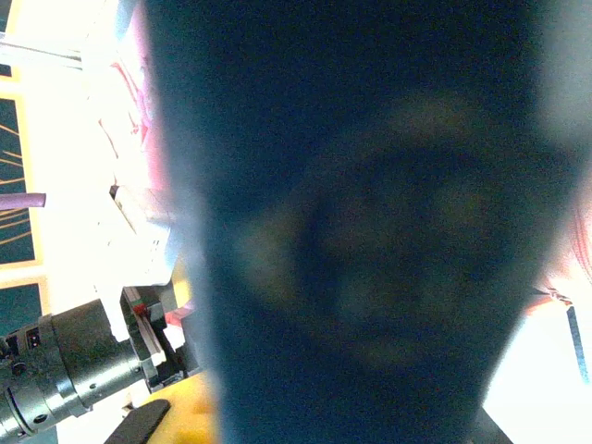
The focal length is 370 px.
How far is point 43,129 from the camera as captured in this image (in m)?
0.709

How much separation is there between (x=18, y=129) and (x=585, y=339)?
87.1cm

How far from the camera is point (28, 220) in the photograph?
2.218 ft

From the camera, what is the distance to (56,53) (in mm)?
727

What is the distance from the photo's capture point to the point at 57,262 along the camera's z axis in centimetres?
70.0

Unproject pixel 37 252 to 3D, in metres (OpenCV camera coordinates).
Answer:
(-0.485, 0.051, 0.679)

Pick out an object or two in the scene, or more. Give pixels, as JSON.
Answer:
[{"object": "book", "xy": [370, 231]}]

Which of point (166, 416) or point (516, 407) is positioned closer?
point (166, 416)

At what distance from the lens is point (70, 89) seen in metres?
0.752

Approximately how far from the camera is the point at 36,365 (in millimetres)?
190

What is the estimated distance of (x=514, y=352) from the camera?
209mm

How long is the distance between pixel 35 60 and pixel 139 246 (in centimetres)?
75.2

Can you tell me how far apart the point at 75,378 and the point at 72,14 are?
681 millimetres

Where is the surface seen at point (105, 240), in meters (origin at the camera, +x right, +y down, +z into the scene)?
(-0.093, 0.007, 0.178)

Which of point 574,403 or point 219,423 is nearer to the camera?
point 219,423

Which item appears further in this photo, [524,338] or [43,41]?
[43,41]

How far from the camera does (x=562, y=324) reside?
7.54 inches

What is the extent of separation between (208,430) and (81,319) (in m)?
0.186
